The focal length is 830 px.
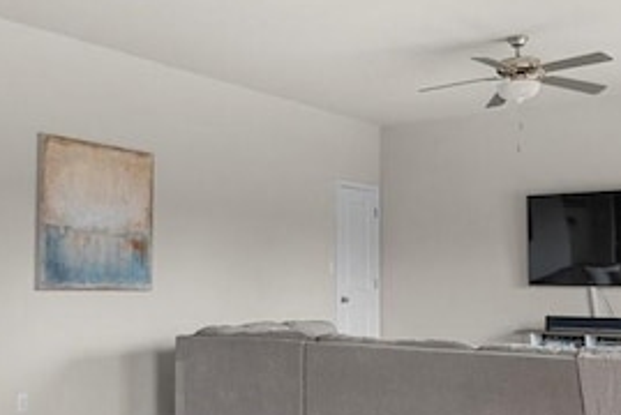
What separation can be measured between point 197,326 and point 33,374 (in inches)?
61.1

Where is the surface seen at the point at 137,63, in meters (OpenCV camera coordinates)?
(-1.22, -0.99, 5.81)

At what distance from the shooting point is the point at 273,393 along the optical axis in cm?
443

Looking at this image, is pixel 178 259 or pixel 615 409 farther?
pixel 178 259

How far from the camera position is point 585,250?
288 inches

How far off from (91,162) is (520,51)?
297cm

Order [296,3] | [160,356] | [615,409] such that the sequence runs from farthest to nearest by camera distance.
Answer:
[160,356], [296,3], [615,409]

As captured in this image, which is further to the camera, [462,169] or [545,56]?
[462,169]

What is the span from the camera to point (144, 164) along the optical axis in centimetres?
575

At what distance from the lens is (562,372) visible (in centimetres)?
357

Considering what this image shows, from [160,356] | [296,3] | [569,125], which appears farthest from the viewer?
[569,125]

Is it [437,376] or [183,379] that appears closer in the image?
[437,376]

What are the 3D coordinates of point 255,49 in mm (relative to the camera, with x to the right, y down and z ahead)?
(-388, -1054, 5713)

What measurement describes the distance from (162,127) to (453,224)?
335cm

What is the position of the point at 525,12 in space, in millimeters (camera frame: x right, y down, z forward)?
(1233, -1115, 5062)

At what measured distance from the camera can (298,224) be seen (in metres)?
7.37

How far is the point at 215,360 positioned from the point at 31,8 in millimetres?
2265

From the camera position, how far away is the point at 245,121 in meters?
6.83

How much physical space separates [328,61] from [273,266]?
1877mm

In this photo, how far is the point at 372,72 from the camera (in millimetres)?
6381

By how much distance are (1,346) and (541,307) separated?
481 centimetres

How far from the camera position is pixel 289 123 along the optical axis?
7.35 meters

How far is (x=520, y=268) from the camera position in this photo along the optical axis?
7710 mm
